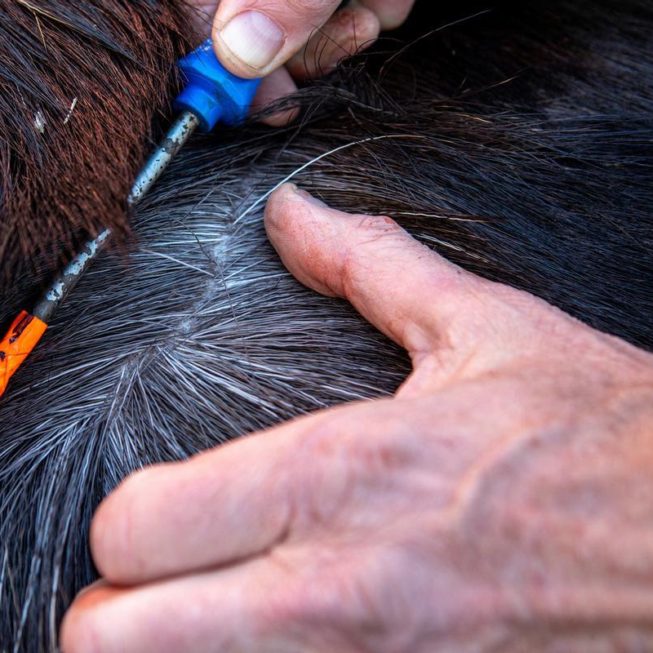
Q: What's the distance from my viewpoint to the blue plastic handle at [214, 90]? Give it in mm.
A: It's 219 millimeters away.
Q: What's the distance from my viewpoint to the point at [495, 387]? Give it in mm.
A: It's 182 millimeters away.
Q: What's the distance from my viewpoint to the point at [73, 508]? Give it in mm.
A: It's 197 millimeters away.
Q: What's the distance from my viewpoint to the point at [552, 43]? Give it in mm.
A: It's 268 millimeters away.
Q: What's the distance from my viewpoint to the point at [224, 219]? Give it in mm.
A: It's 231 millimeters away.
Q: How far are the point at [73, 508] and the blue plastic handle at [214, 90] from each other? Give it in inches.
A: Looks like 4.3 inches.
